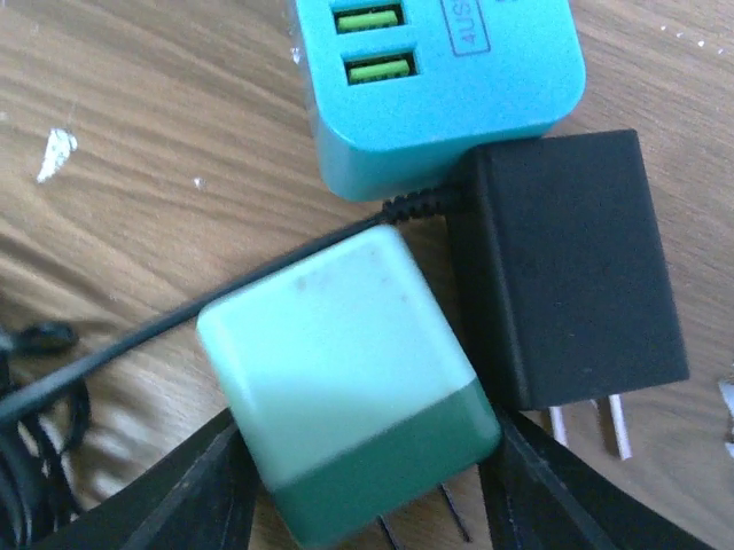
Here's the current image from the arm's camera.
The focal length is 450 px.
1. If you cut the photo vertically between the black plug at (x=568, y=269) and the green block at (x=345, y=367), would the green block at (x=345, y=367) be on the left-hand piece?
yes
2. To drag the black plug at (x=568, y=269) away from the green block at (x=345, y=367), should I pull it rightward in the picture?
yes
